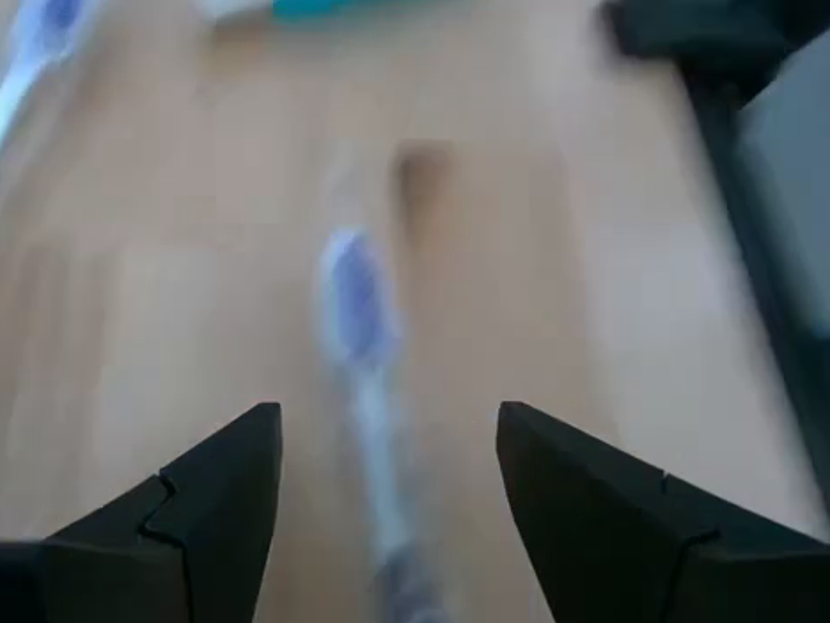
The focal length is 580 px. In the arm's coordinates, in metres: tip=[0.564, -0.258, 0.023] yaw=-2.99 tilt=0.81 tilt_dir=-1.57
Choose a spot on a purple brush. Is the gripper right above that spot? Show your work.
Purple brush: pixel (373, 423)
Spot straight below the gripper: (373, 438)
Offset right in the image ≈ 0.000 m
Offset up in the image ≈ 0.003 m
Image right, in the arm's axes = (cos(yaw), sin(yaw)) = (cos(-2.99), sin(-2.99)) = (-0.989, -0.151)
Image up, in the arm's axes = (-sin(yaw), cos(yaw)) = (0.151, -0.989)
Move = offset right × image right + offset up × image up = 0.000 × (-0.989, -0.151) + 0.003 × (0.151, -0.989) = (0.000, -0.003) m
Target = tip + move = (0.564, -0.258) + (0.000, -0.003) = (0.564, -0.261) m
Distance to move = √(0.000² + (-0.003)²) = 0.003 m
Lined up (within 0.02 m)? 0.003 < 0.02, so yes
